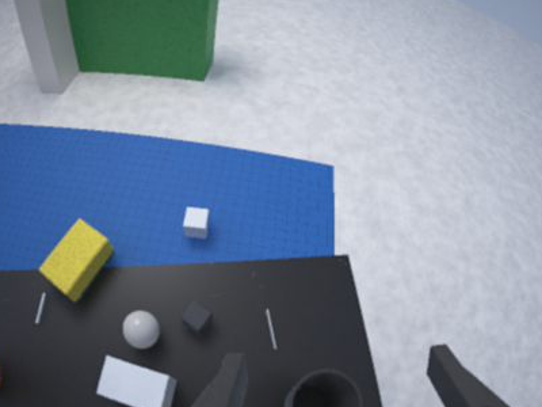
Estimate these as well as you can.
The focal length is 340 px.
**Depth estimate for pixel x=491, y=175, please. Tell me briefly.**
I'd say 156.7 cm.

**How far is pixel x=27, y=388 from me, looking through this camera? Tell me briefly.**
I'd say 30.0 cm.

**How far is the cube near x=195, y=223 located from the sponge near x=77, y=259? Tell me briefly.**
roughly 15.8 cm

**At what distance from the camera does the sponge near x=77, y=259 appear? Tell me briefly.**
I'd say 36.6 cm.

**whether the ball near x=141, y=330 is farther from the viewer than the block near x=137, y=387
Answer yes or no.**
yes

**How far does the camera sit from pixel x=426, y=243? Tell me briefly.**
124.9 cm.

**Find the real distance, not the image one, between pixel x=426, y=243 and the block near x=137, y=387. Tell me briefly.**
About 122.5 cm, straight-line.

